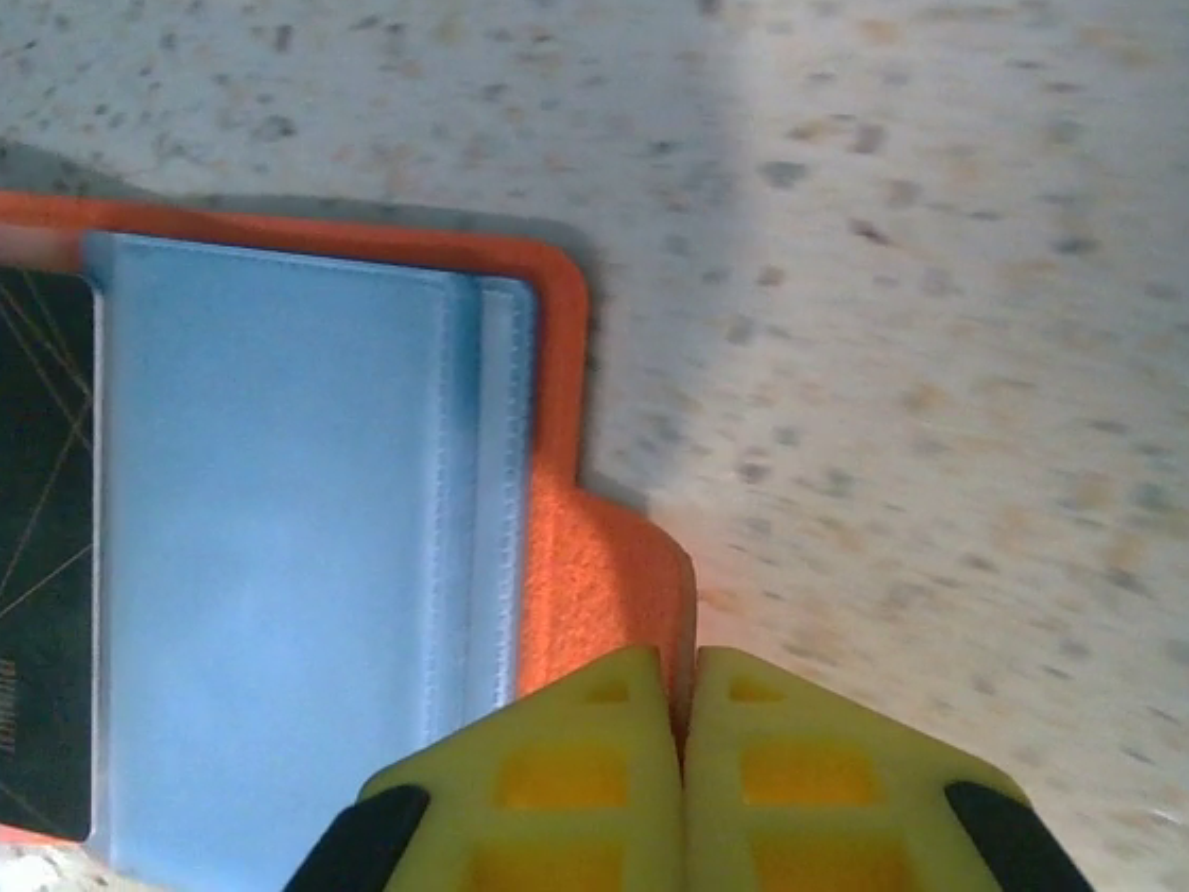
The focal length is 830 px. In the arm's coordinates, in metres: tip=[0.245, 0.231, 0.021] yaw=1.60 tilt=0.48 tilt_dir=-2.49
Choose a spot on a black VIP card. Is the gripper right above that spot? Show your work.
Black VIP card: pixel (39, 309)
Where the gripper would land: (710, 660)
Offset right in the image ≈ -0.095 m
Offset up in the image ≈ 0.046 m
Image right, in the arm's axes = (cos(yaw), sin(yaw)) = (cos(1.60), sin(1.60)) = (-0.029, 1.000)
Image up, in the arm's axes = (-sin(yaw), cos(yaw)) = (-1.000, -0.029)
Move = offset right × image right + offset up × image up = -0.095 × (-0.029, 1.000) + 0.046 × (-1.000, -0.029) = (-0.043, -0.096) m
Goal = tip + move = (0.245, 0.231) + (-0.043, -0.096) = (0.202, 0.135) m
Distance to move = √((-0.043)² + (-0.096)²) = 0.105 m
Lined up (within 0.02 m)? 0.105 ≥ 0.02, so no
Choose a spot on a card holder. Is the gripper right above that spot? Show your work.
Card holder: pixel (308, 582)
Where the gripper would land: (710, 660)
Offset right in the image ≈ -0.053 m
Offset up in the image ≈ 0.009 m
Image right, in the arm's axes = (cos(yaw), sin(yaw)) = (cos(1.60), sin(1.60)) = (-0.029, 1.000)
Image up, in the arm's axes = (-sin(yaw), cos(yaw)) = (-1.000, -0.029)
Move = offset right × image right + offset up × image up = -0.053 × (-0.029, 1.000) + 0.009 × (-1.000, -0.029) = (-0.007, -0.053) m
Goal = tip + move = (0.245, 0.231) + (-0.007, -0.053) = (0.238, 0.178) m
Distance to move = √((-0.007)² + (-0.053)²) = 0.053 m
Lined up (within 0.02 m)? 0.053 ≥ 0.02, so no
